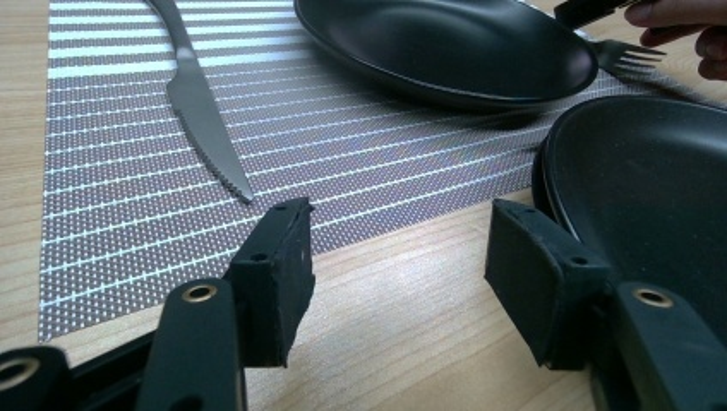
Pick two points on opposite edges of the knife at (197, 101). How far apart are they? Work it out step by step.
Real span ≈ 2.2 cm
Opposite edges: (174, 111), (214, 94)
Apparent span = √((214 - 174)² + (111 - 94)²) = 43 px
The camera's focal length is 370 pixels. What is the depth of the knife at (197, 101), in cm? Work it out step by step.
Depth = focal length · real span / apparent span = 370 · 2.2 / 43 = 18.9 cm
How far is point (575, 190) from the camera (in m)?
0.148
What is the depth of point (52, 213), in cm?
13.5
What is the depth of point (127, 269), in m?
0.125
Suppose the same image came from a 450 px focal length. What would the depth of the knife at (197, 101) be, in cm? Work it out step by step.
Depth = focal length · real span / apparent span = 450 · 2.2 / 43 = 23.0 cm
